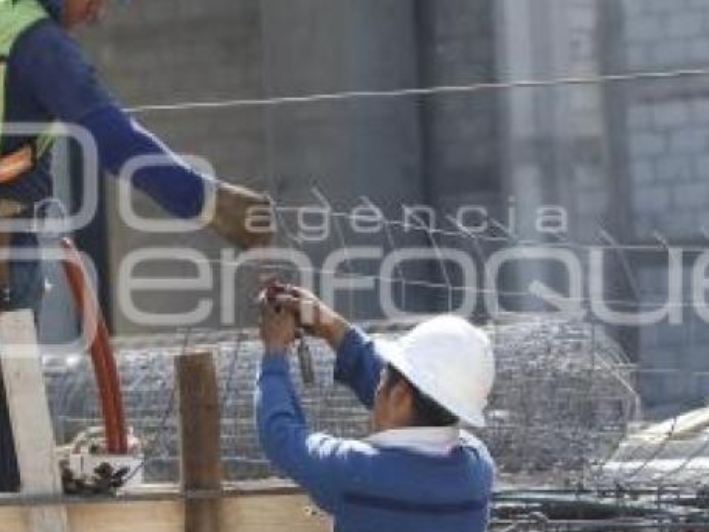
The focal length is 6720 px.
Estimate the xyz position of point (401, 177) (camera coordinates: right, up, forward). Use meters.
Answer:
(0.33, 0.64, 48.29)

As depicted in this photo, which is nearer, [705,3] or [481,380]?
[481,380]

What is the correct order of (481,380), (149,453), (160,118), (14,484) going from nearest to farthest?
(481,380) < (14,484) < (149,453) < (160,118)

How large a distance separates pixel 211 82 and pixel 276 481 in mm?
36336

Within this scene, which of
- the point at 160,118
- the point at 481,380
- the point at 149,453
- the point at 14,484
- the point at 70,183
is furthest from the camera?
the point at 160,118

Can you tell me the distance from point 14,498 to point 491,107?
106 ft

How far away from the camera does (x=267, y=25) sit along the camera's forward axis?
1940 inches

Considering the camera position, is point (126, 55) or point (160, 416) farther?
point (126, 55)

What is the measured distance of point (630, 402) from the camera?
26.0 metres

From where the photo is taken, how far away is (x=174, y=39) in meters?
51.8

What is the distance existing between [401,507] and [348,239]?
3547 cm

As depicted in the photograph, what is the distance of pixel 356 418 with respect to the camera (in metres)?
24.1

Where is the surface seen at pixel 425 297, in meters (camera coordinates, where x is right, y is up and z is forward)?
(0.50, -0.22, 47.32)

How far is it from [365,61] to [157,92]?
4.59 m

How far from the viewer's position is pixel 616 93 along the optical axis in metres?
46.7

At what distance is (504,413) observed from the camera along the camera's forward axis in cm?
2407

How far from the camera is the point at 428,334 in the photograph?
1345 cm

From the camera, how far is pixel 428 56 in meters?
48.5

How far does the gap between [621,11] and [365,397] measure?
32.3m

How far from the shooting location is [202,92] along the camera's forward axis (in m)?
51.8

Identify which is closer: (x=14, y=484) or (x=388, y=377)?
(x=388, y=377)

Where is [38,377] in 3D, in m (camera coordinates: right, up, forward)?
(-0.73, -0.26, 15.43)

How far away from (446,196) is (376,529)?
1381 inches
